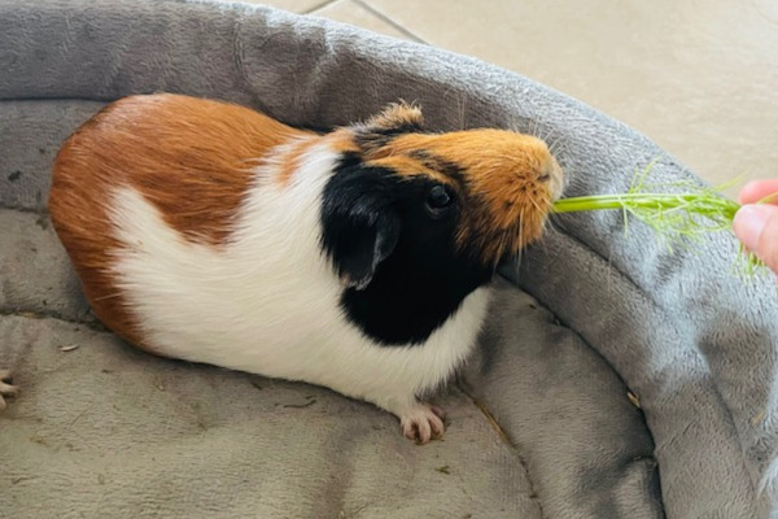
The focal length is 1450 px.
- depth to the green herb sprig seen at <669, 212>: 25 inches
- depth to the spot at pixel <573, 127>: 27 inches
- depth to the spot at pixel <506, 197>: 24 inches
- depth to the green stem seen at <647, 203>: 25 inches
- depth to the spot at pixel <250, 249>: 25 inches
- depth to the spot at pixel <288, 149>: 26 inches
